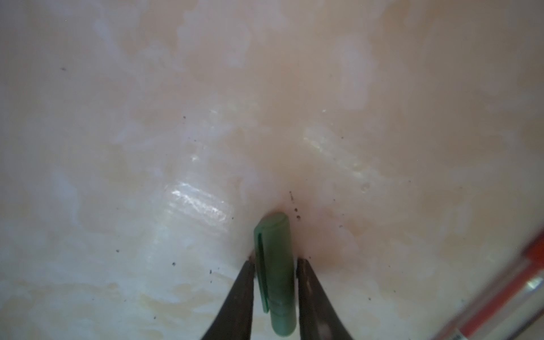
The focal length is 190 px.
3D dist the spot at 272,155 to the spot at 369,226:
2 inches
the spot at 369,226 distance from lens:
4 inches
camera-to-spot at 318,75 distance:
3 inches
